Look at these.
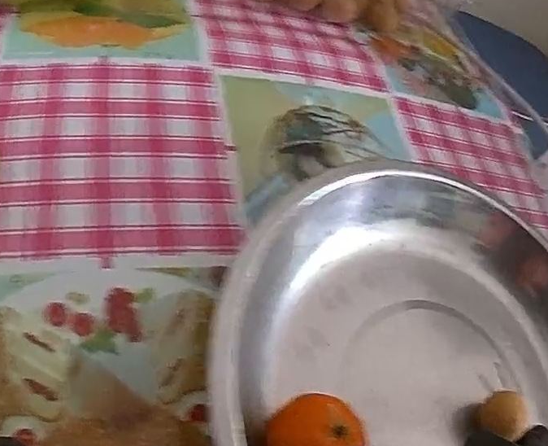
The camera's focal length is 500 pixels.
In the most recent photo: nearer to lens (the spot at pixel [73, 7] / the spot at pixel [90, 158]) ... spot at pixel [90, 158]
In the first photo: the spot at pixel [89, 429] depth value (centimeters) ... 16.0
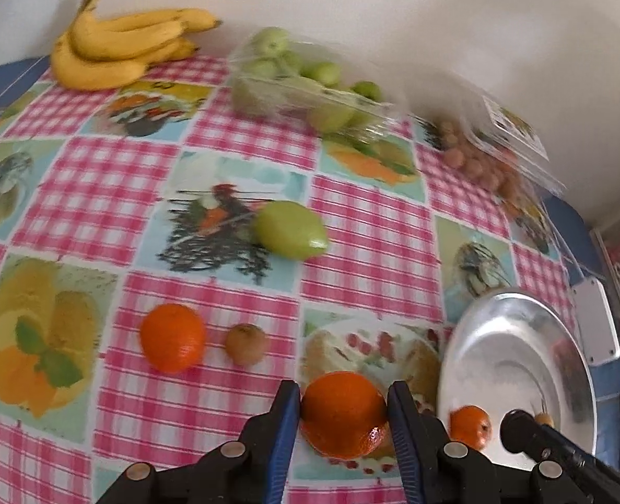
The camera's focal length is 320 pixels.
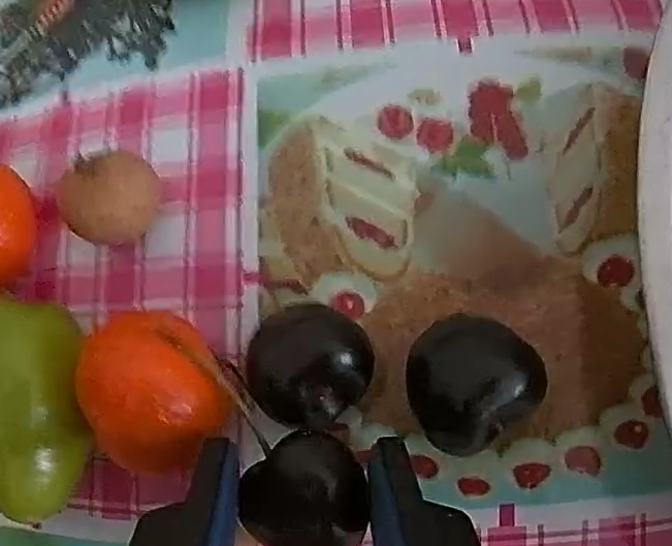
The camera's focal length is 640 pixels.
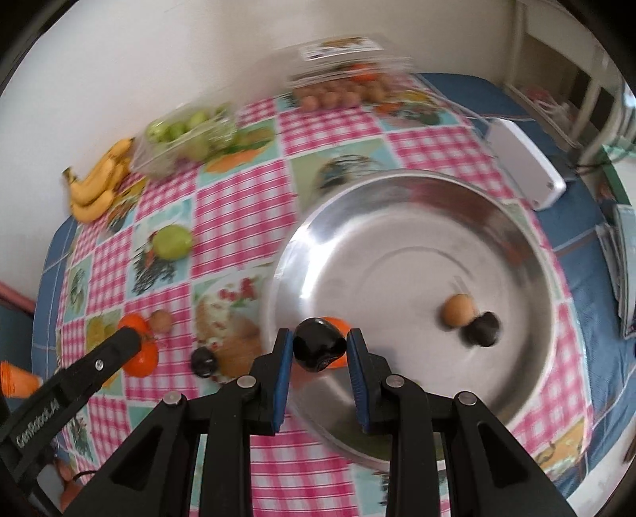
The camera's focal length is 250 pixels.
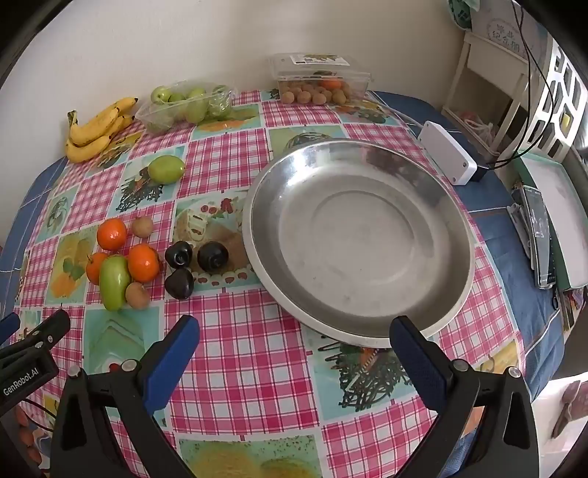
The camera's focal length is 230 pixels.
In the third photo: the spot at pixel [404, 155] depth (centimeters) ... 15.9
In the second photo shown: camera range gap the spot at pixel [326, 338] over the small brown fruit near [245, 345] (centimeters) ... 3.9
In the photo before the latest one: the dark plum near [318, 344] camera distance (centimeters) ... 11.9
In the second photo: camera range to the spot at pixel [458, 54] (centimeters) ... 35.0
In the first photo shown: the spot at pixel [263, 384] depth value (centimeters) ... 18.8
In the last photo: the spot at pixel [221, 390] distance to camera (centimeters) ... 15.0
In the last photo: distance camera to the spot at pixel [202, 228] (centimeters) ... 22.6
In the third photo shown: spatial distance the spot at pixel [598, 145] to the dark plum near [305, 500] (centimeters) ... 11.2
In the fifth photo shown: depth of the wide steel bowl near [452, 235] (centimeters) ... 20.5
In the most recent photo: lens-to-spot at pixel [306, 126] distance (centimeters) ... 31.5
